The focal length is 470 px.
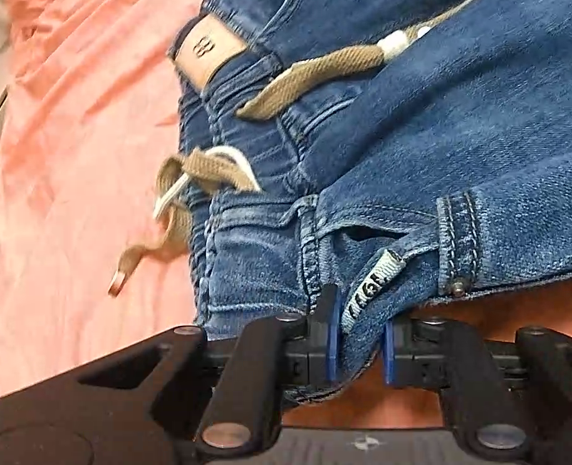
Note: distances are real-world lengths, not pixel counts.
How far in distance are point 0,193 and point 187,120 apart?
1.190 ft

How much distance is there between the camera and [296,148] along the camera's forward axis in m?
0.23

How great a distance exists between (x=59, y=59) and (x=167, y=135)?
0.28 metres

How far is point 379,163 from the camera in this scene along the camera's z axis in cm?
19.0

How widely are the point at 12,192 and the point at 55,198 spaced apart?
0.14 metres

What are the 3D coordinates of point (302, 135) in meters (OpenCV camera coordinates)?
(0.008, -0.048, 0.228)

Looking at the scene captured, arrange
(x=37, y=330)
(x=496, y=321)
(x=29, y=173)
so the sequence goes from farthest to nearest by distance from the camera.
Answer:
1. (x=29, y=173)
2. (x=37, y=330)
3. (x=496, y=321)

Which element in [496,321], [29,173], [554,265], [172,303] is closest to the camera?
[554,265]

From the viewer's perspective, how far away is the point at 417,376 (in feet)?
0.33

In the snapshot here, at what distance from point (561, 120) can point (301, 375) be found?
134 millimetres

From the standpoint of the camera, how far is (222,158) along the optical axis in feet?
0.81

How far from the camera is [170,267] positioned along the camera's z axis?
279 millimetres

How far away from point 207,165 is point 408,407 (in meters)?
0.16

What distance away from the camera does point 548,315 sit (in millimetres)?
145

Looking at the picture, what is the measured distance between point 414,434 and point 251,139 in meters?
0.21

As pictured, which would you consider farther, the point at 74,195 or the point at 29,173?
the point at 29,173

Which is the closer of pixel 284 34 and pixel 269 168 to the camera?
pixel 269 168

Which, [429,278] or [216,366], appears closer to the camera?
[216,366]

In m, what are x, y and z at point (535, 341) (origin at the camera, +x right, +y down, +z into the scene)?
(0.052, 0.025, 0.089)

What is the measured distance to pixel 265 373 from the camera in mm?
85

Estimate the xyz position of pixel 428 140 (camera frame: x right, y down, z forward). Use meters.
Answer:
(0.057, -0.037, 0.181)

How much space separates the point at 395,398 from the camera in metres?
0.17

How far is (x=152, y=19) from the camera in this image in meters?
0.39
